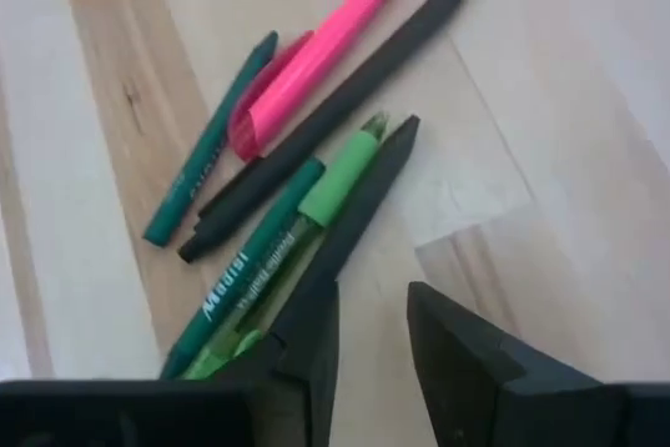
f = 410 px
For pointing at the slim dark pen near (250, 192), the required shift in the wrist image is up.
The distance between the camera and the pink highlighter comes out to 139 millimeters.
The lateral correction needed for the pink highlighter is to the left.
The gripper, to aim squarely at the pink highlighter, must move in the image up.
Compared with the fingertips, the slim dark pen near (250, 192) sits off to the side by 39 millimeters to the left.
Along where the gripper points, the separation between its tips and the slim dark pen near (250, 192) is 36 millimeters.
